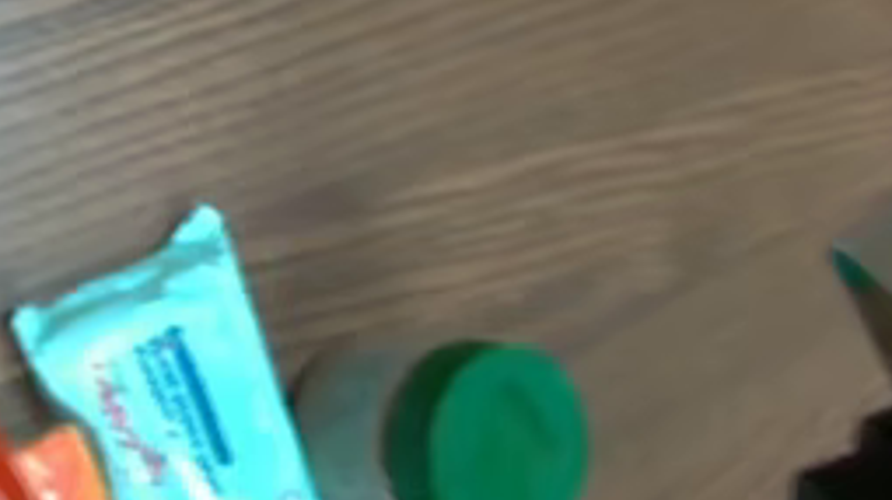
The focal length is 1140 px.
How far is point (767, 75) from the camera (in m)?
0.566
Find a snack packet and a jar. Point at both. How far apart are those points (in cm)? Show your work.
Snack packet: at (148, 354), depth: about 35.5 cm
Jar: at (446, 424), depth: about 34.0 cm
Offset across the image: about 9.3 cm
Depth offset = 35.5 - 34.0 = 1.5 cm
Distance = sqrt(offset across the image^2 + depth offset^2) = sqrt(9.3^2 + 1.5^2) = 9.4 cm
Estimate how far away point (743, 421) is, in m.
0.542
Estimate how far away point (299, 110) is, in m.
0.418
